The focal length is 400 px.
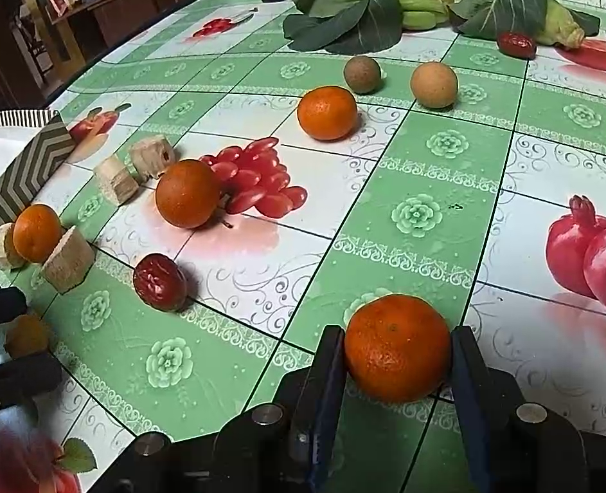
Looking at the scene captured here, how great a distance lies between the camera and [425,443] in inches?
4.16

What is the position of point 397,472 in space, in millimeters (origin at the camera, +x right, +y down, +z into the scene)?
(25, 68, 103)

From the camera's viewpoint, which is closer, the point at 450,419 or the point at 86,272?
the point at 450,419

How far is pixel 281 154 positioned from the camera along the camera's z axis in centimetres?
20.6

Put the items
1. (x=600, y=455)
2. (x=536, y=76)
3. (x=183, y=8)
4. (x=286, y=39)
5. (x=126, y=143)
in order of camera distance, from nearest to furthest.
(x=600, y=455) → (x=536, y=76) → (x=126, y=143) → (x=286, y=39) → (x=183, y=8)

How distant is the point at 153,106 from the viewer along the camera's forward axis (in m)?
0.295

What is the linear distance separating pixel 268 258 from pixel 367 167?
65mm

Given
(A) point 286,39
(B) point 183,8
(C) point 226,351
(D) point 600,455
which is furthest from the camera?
(B) point 183,8

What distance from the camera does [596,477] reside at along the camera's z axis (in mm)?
51

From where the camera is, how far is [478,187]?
160mm

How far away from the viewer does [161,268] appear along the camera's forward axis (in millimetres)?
156

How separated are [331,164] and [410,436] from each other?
0.425ft

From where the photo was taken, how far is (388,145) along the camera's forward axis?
0.626 ft

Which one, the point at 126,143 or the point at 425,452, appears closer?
the point at 425,452

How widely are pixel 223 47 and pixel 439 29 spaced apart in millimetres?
198

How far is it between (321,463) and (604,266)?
5.03 inches

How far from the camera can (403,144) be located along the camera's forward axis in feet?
0.616

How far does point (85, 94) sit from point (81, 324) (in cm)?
32.7

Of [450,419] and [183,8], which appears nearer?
[450,419]

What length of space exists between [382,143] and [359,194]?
1.45 inches

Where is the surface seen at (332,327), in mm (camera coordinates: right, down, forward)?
(9, 25, 121)

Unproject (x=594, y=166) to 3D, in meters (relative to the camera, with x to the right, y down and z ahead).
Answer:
(0.138, -0.039, 0.151)

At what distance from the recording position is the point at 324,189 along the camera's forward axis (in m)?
0.181
